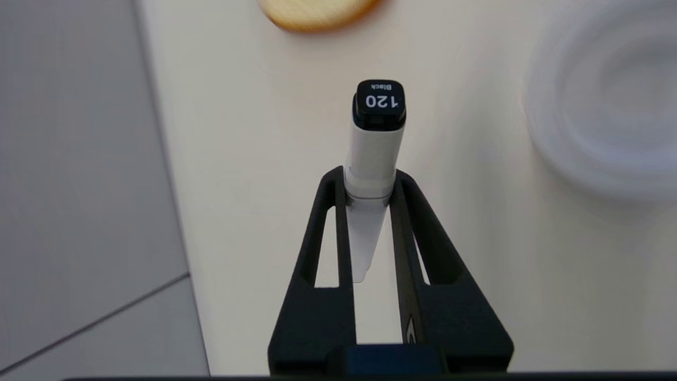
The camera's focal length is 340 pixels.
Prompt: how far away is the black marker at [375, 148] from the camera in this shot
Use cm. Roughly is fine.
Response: 10 centimeters

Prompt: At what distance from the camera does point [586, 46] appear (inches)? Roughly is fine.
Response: 7 inches

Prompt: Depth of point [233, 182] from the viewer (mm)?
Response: 346 millimeters

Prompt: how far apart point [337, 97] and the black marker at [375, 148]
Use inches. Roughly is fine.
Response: 7 inches

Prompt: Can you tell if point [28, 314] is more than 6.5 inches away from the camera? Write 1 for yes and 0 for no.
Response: 1

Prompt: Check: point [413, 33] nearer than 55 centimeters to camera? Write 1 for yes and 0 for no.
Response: 1

